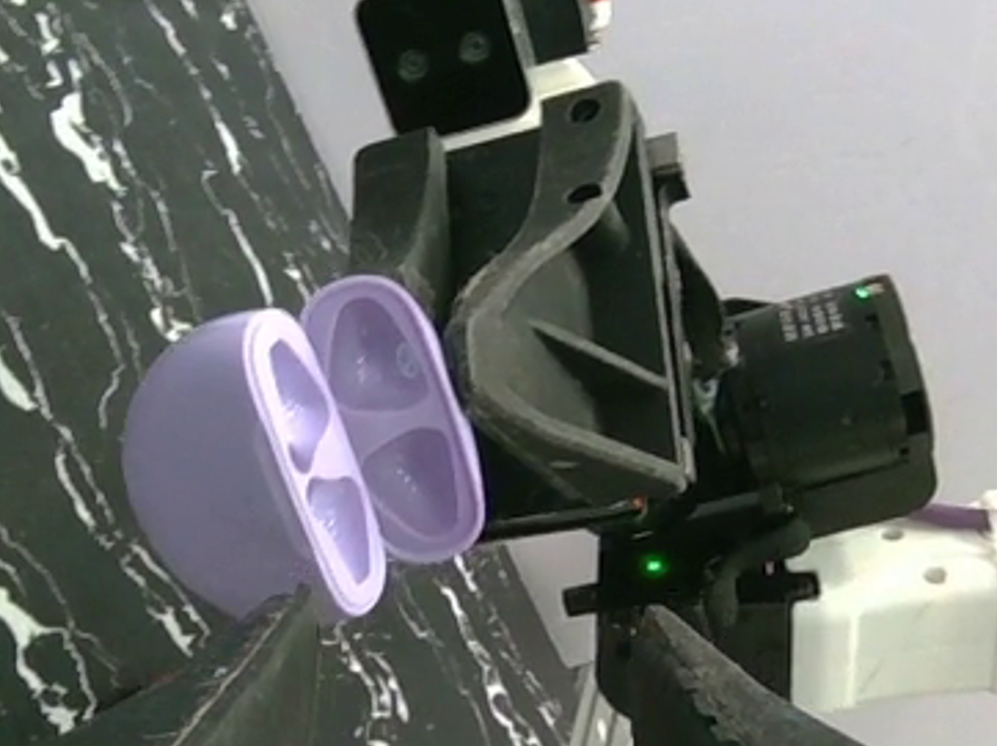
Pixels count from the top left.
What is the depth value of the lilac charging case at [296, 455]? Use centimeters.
About 15.7 centimeters from the camera.
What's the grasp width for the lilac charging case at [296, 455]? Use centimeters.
5.1 centimeters
